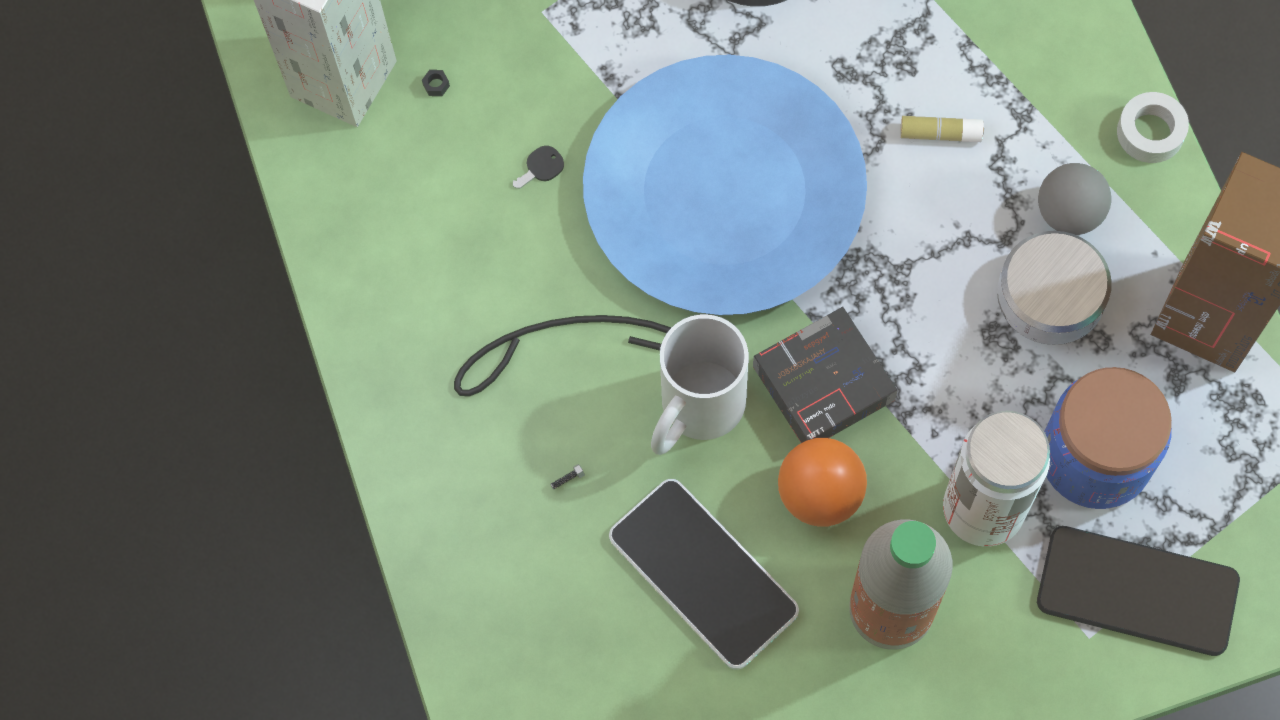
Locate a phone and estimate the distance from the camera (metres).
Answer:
(1138, 590), 1.718 metres

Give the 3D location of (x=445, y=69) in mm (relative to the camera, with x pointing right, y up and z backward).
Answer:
(-160, 239, -1888)

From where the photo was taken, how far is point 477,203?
1.847 metres

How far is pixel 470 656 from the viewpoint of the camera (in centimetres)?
172.3

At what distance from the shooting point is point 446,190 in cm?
185.2

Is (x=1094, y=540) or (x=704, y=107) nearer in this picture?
(x=1094, y=540)

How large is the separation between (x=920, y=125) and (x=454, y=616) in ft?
1.766

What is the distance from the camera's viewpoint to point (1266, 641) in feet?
5.615

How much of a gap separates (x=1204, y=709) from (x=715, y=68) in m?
0.933

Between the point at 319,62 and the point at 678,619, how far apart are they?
51.0 centimetres

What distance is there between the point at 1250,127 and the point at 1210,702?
657 millimetres

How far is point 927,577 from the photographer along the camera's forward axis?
1575 mm

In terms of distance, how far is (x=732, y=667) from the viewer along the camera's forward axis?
170.8 centimetres

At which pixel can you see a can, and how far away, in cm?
(1054, 287), 177.3 cm

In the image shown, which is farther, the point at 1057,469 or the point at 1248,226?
the point at 1057,469

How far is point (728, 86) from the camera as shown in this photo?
6.111 feet

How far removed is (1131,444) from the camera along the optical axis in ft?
5.466

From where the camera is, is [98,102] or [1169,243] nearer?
[1169,243]

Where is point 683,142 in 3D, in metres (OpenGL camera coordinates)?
(0.035, 0.176, -1.856)
